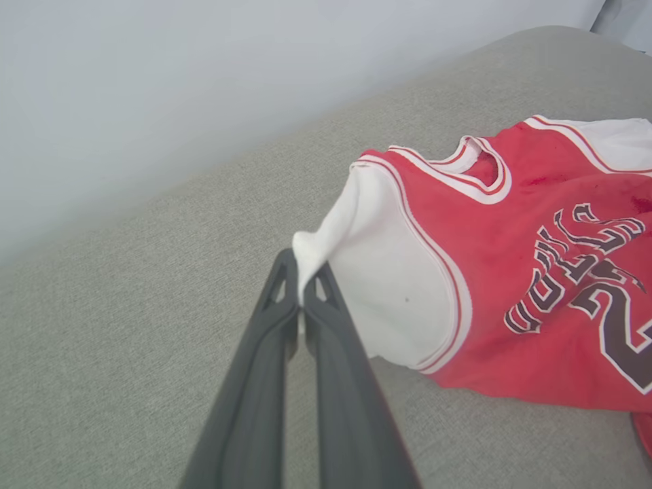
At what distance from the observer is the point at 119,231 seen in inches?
13.62

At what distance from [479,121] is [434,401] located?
318 millimetres

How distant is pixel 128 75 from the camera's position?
0.405m

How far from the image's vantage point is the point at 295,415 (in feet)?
0.750

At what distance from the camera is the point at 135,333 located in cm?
27.1

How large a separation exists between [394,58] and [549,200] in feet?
1.499

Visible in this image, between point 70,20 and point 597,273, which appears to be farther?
point 70,20

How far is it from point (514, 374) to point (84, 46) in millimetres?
532

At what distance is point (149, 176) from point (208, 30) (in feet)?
0.782

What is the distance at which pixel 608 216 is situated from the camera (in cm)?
29.5

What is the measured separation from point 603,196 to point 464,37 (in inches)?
21.91

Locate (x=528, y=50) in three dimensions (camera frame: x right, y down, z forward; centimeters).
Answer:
(31.2, -30.0, 50.0)

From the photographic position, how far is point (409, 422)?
0.745 ft

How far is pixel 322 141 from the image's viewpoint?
1.308 feet

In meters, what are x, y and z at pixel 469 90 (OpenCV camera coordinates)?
(0.192, -0.206, 0.440)

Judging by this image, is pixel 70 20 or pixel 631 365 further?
pixel 70 20

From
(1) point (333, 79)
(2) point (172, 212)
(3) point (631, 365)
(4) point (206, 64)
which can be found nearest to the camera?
(3) point (631, 365)

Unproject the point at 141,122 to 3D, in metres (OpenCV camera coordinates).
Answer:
(-0.262, -0.173, 0.454)

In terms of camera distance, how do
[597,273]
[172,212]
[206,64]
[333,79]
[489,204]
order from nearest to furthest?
1. [597,273]
2. [489,204]
3. [172,212]
4. [206,64]
5. [333,79]

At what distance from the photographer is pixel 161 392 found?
0.800 feet

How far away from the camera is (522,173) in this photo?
0.324 metres

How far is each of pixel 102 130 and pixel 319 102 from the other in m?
0.352
